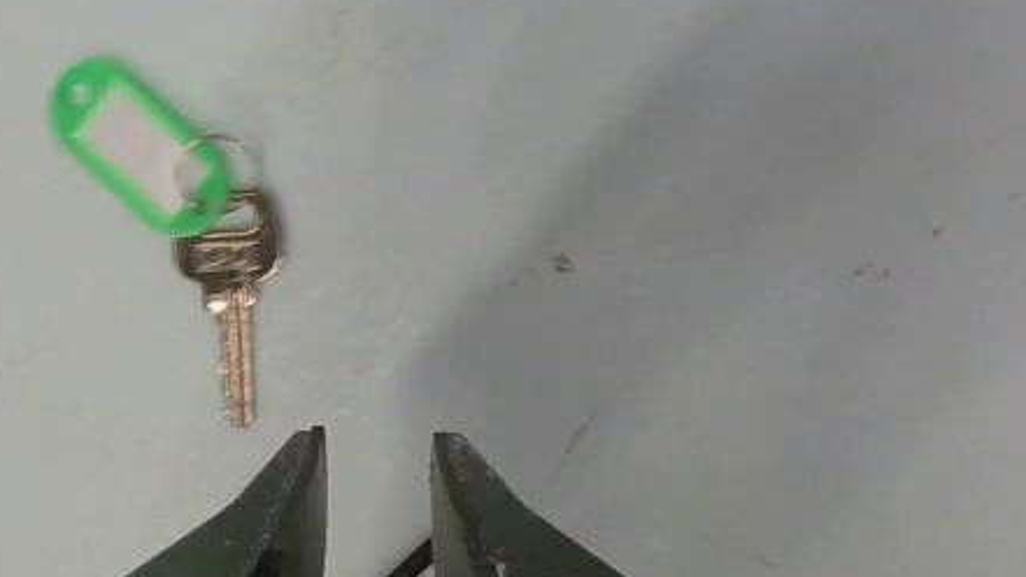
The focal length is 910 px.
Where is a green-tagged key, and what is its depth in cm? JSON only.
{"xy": [129, 138], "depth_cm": 20.3}
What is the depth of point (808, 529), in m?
0.186
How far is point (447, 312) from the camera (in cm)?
19.6
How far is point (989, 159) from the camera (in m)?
0.174
